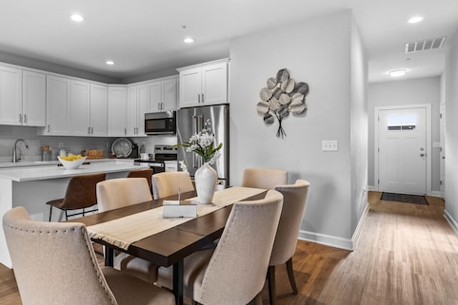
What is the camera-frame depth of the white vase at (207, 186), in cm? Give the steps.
Opposite edges: (206, 162), (206, 204)
Physical span across the line of sight ≈ 29.5 cm
Apparent span = 204 - 162 = 42 px
Focal length ≈ 290 px
Distance = focal length × physical span / apparent span = 290 × 29.5 / 42 = 203.7 cm
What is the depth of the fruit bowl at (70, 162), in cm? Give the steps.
Opposite edges: (58, 160), (86, 157)
Physical span across the line of sight ≈ 31.2 cm
Apparent span = √((86 - 58)² + (160 - 157)²) = 28 px
Distance = focal length × physical span / apparent span = 290 × 31.2 / 28 = 323.1 cm
